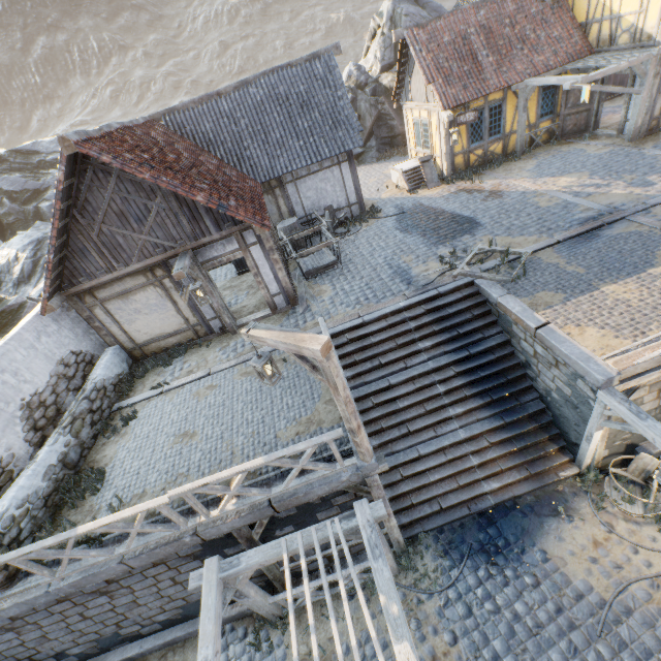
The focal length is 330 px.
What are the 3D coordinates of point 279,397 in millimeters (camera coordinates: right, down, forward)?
(-1231, 1605, 7961)

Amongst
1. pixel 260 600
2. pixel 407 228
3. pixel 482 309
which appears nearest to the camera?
pixel 260 600

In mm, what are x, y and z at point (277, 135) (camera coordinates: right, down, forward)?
(-2044, -7483, 12703)

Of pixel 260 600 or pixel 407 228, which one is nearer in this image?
pixel 260 600

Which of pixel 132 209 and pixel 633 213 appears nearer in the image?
pixel 132 209

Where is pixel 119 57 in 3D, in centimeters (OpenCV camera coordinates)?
(-4366, -5646, 6831)

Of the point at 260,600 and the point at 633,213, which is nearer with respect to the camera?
the point at 260,600

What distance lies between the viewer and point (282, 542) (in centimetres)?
563

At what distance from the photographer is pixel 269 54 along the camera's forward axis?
2400 inches

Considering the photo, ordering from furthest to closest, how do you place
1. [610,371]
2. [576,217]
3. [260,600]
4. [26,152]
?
[26,152]
[576,217]
[260,600]
[610,371]

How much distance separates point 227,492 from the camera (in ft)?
18.3

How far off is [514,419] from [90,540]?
31.2 feet

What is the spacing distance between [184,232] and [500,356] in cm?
884

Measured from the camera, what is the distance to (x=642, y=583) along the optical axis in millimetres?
6234

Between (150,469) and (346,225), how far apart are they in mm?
11762

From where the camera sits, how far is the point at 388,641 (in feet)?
21.7

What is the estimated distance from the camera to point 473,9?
44.4 ft

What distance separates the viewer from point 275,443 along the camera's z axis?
6973mm

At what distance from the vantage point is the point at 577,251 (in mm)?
8969

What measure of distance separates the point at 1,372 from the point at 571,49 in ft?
71.8

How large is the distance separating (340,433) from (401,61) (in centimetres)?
1692

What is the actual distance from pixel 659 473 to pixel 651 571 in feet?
7.43

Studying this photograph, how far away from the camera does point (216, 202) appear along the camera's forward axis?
306 inches
